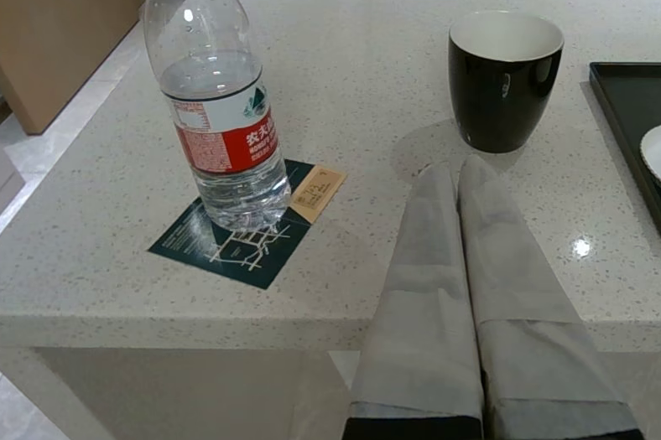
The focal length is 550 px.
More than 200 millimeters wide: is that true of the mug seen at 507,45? No.
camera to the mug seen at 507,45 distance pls 48.1 centimeters.
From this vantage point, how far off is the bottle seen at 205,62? 31.6 centimeters.
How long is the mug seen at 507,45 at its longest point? 12.3 centimeters.
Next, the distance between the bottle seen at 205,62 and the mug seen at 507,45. 27.0 centimeters.
